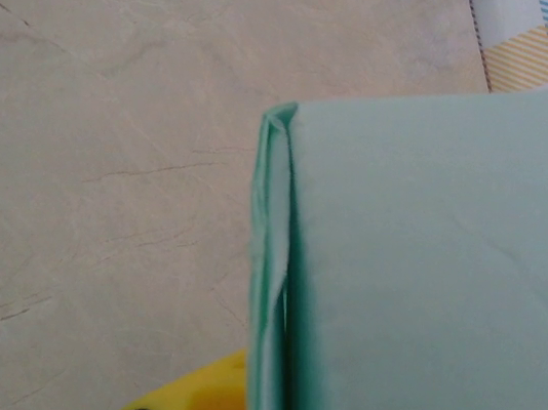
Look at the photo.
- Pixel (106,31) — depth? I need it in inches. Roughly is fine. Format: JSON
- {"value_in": 7}
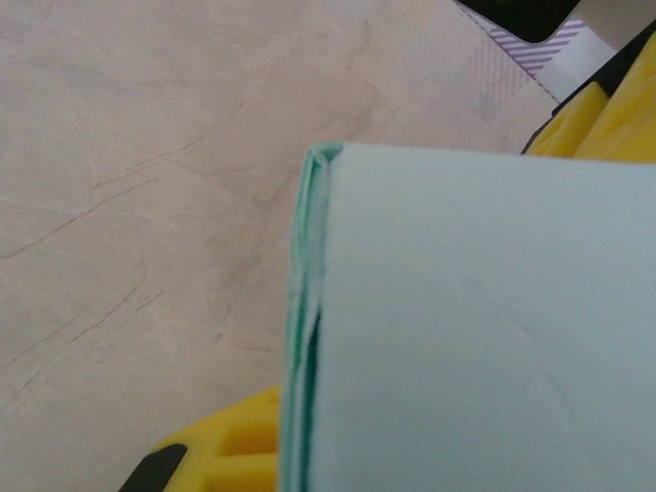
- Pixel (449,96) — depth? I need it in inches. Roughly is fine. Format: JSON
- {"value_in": 13}
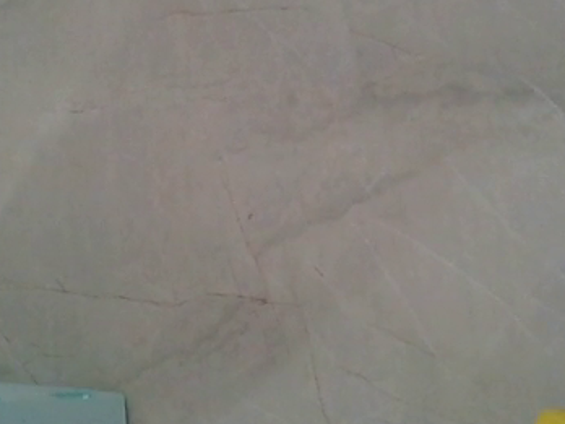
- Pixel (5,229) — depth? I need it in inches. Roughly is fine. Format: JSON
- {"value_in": 11}
